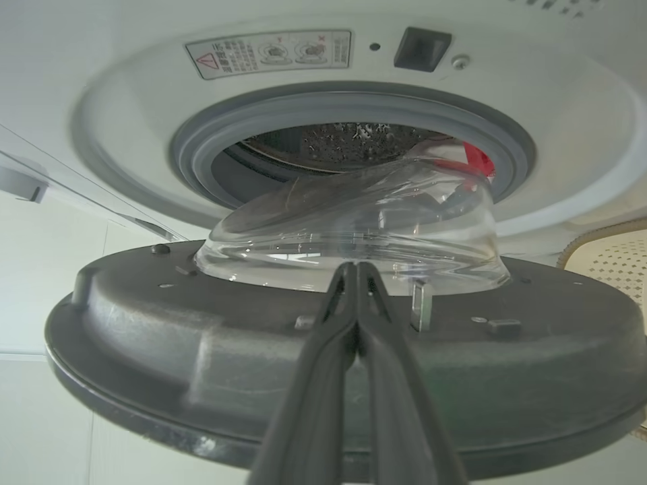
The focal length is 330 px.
Query: Could you estimate how far the point at (x=571, y=181) is from the camera?
Result: About 266 mm.
Query: What's the distance from my viewpoint to the point at (x=550, y=186)?
Result: About 282 mm.
Query: checking depth order, the point at (x=432, y=91) or the point at (x=493, y=46) nearer the camera?
Result: The point at (x=493, y=46).
Query: Can you tell me which is farther away, the point at (x=578, y=198) or the point at (x=421, y=25)?
Result: The point at (x=578, y=198).
